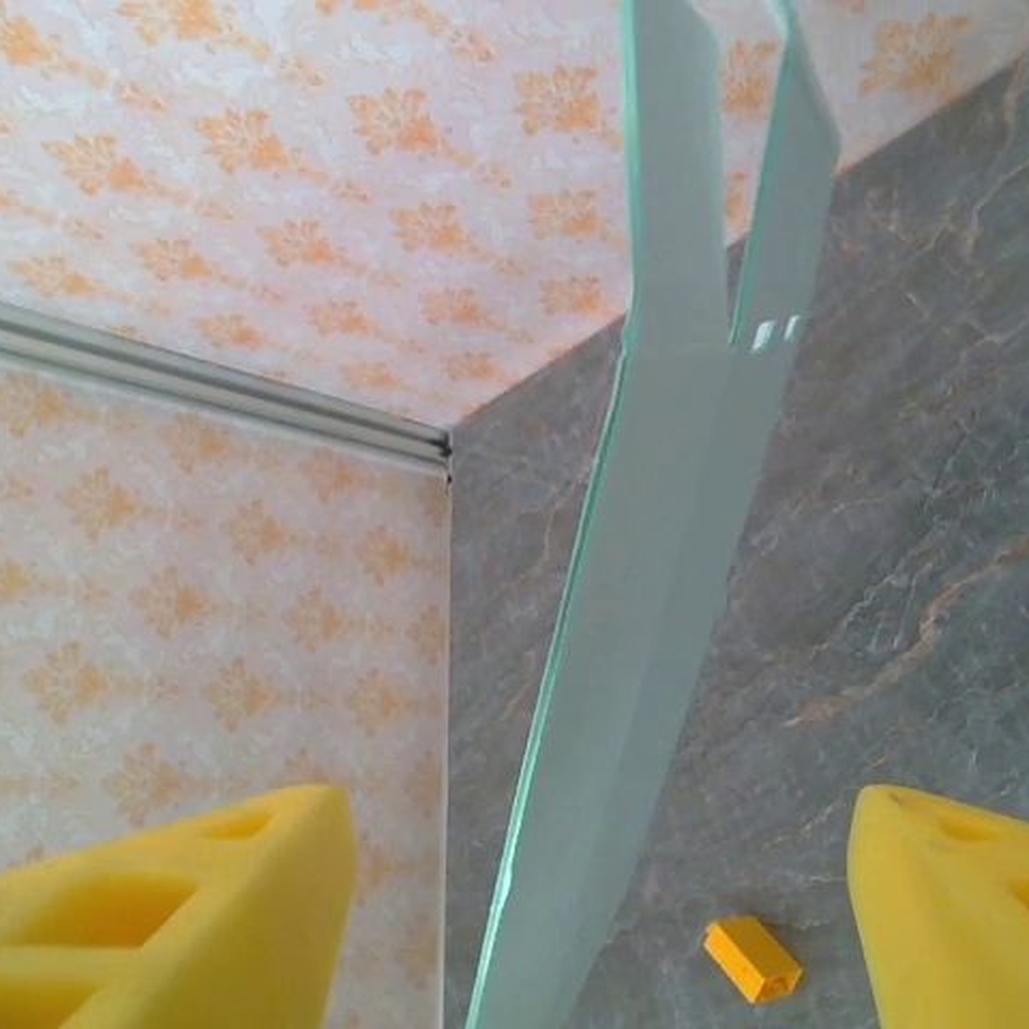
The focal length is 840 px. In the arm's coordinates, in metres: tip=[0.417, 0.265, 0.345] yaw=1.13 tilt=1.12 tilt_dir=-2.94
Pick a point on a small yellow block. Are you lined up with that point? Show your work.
Small yellow block: at (753, 957)
Where the gripper would land if it went straight down: right of the picture
Gap right in the picture ≈ -0.239 m
Gap up in the picture ≈ -0.068 m
Picture right, in the arm's axes = (cos(yaw), sin(yaw)) = (cos(1.13), sin(1.13)) = (0.427, 0.904)
Picture up, in the arm's axes = (-sin(yaw), cos(yaw)) = (-0.904, 0.427)
Move = gap right · picture right + gap up · picture up = -0.239 · (0.427, 0.904) + (-0.068) · (-0.904, 0.427) = (-0.041, -0.245) m
Goal = tip + move = (0.417, 0.265) + (-0.041, -0.245) = (0.376, 0.020) m
Distance to move = √((-0.041)² + (-0.245)²) = 0.248 m
Lined up (within 0.02 m)? 0.248 ≥ 0.02, so no
